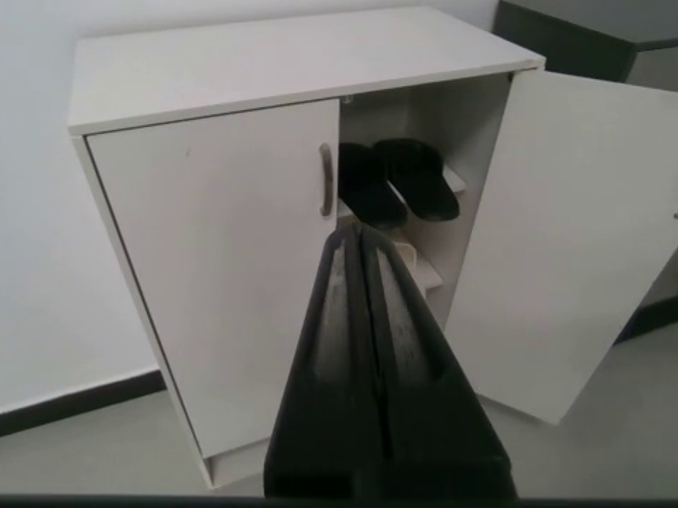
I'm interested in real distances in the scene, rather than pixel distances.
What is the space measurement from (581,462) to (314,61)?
3.698 feet

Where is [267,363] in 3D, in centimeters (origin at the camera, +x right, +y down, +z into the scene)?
(-12.5, 19.2, 80.9)

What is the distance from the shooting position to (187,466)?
1084mm

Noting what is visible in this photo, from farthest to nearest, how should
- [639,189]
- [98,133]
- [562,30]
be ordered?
[562,30] > [639,189] > [98,133]

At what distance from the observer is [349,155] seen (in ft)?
2.711

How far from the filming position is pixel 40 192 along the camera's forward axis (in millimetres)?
796

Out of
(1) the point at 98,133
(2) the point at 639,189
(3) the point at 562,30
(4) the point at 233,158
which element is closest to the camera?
(1) the point at 98,133

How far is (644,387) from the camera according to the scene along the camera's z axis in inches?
51.37

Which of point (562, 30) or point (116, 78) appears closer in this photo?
point (116, 78)

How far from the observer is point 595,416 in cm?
123.6

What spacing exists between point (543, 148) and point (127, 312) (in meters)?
0.893

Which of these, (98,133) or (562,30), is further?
(562,30)

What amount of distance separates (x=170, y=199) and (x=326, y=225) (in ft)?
0.709

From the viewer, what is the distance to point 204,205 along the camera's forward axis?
55.8 cm

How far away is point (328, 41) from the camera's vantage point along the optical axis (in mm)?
647

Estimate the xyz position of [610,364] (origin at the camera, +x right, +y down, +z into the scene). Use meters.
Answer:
(0.769, 0.315, 1.336)

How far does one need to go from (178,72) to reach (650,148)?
617mm

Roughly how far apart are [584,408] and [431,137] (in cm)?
85.8

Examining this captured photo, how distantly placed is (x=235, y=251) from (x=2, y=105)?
450 mm

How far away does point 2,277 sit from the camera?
0.869m

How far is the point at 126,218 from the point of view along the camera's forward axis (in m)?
0.527

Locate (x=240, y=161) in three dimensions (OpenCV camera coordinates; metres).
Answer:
(-0.115, -0.108, 0.542)
